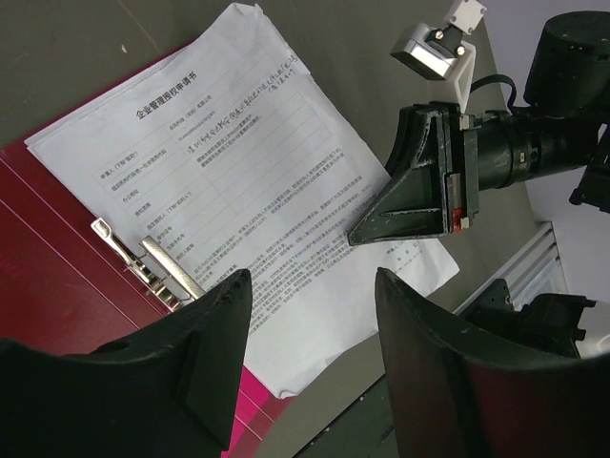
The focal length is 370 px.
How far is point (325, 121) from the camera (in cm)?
40.4
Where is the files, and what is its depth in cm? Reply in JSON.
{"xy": [249, 162], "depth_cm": 35.3}
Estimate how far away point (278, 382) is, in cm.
35.9
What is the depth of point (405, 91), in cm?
49.2
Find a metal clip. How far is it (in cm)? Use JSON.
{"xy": [143, 262], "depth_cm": 29.4}
